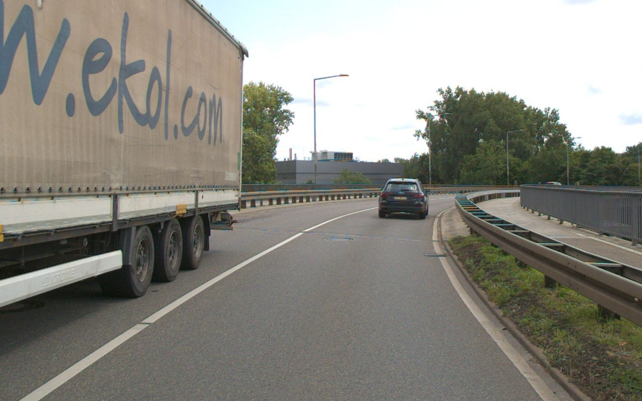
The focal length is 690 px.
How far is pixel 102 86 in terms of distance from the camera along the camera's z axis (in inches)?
277

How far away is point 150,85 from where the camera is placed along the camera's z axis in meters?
8.43

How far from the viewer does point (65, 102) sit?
622cm

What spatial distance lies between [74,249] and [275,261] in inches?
261

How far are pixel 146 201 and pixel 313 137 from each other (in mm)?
42917

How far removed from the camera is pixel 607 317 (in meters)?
6.38

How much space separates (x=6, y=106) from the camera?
5.24 metres

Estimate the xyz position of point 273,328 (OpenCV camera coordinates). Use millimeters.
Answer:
(-498, 1293, 7435)

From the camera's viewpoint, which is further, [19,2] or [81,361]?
[81,361]

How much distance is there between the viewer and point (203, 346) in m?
6.58

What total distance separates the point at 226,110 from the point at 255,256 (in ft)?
9.67

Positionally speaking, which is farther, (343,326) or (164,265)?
(164,265)

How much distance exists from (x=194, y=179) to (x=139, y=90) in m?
2.51

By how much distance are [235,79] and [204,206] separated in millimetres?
3292

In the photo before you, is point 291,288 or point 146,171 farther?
point 291,288

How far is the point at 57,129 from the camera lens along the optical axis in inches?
241

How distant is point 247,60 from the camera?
566 inches

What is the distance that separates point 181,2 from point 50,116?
4.25 m

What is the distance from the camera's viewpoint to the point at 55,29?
6055mm

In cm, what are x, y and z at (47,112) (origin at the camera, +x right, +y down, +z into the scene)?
(-228, -70, 585)

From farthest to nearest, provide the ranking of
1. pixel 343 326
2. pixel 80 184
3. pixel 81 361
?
pixel 343 326 → pixel 80 184 → pixel 81 361

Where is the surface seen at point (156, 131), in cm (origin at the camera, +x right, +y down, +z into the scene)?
(-206, -83, 874)

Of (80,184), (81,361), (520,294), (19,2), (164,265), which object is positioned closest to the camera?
(19,2)
